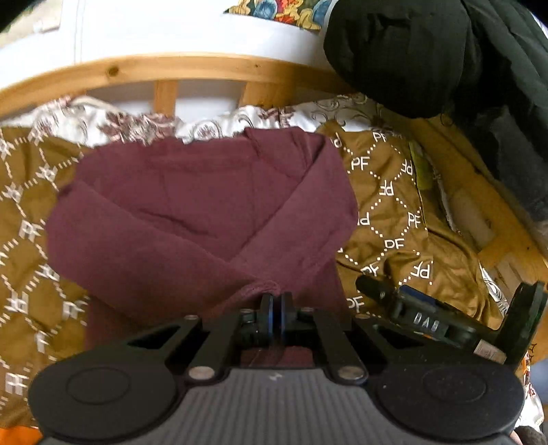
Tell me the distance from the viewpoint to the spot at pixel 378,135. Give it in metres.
Approximately 0.408 metres.
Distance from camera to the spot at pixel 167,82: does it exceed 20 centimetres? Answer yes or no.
Yes.
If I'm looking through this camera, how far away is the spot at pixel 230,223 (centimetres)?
Approximately 33.8 centimetres.
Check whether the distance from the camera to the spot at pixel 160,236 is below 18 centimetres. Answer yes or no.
No.
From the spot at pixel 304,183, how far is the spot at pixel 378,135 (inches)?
Approximately 7.0 inches.
